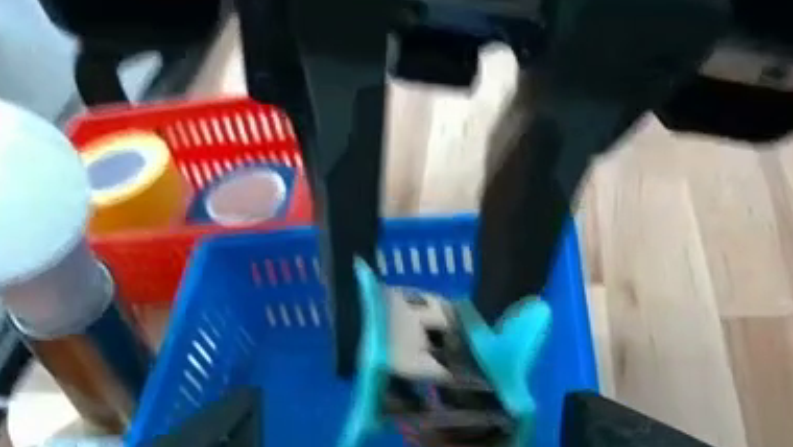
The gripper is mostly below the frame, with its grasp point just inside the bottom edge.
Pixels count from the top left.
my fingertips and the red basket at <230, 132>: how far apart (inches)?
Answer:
12 in.
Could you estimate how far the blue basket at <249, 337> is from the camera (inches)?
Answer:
12 in.
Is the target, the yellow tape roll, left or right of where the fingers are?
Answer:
Left.
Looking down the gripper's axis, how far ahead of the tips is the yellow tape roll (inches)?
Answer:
10 in.
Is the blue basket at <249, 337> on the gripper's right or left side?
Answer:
Left.
